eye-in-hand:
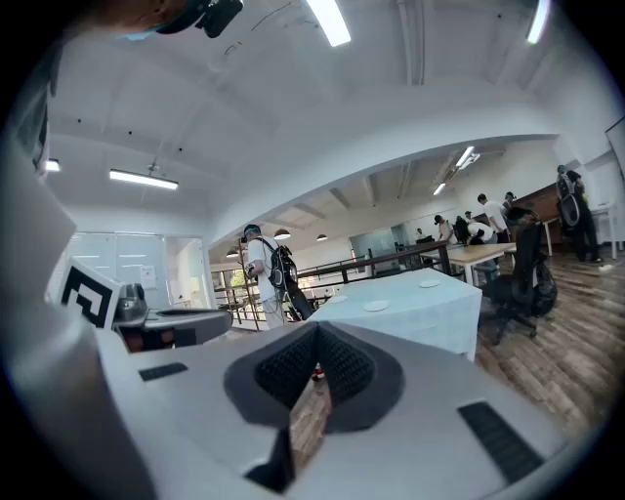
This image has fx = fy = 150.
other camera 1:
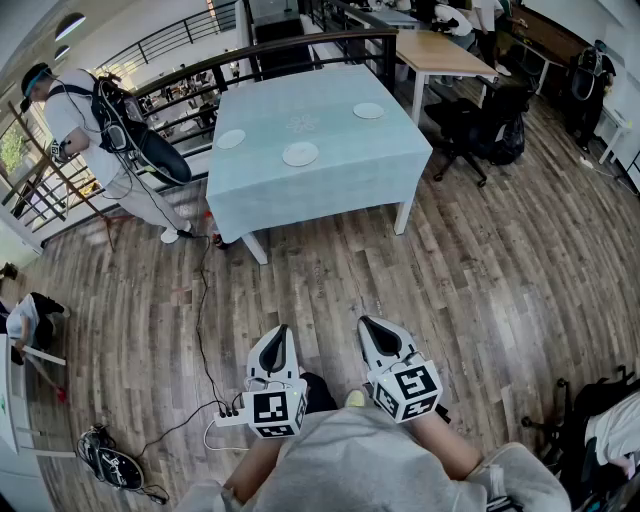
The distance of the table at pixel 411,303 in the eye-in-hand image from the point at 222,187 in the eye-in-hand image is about fourteen feet.
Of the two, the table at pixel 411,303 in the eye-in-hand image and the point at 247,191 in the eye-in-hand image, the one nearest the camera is the table at pixel 411,303 in the eye-in-hand image.
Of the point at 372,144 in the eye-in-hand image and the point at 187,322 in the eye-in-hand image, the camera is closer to the point at 187,322 in the eye-in-hand image.
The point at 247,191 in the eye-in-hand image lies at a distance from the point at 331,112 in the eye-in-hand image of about seven feet.
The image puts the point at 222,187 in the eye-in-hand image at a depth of eleven feet.
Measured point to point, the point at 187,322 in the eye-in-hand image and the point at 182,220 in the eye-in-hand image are fourteen feet apart.
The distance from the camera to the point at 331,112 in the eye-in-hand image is six feet.
